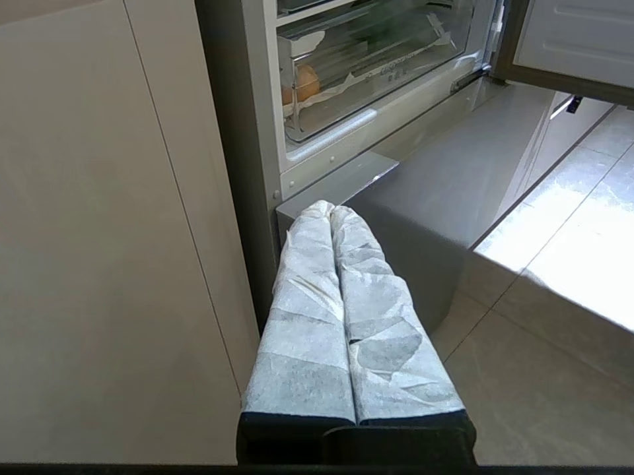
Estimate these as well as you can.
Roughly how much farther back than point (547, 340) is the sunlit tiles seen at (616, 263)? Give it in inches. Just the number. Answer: 8.9
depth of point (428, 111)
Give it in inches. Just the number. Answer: 28.4
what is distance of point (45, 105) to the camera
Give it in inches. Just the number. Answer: 12.8
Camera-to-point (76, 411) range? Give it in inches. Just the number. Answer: 20.0
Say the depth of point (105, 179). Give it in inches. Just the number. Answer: 15.5
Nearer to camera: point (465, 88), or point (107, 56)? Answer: point (107, 56)
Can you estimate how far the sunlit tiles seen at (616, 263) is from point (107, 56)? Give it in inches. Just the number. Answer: 67.6
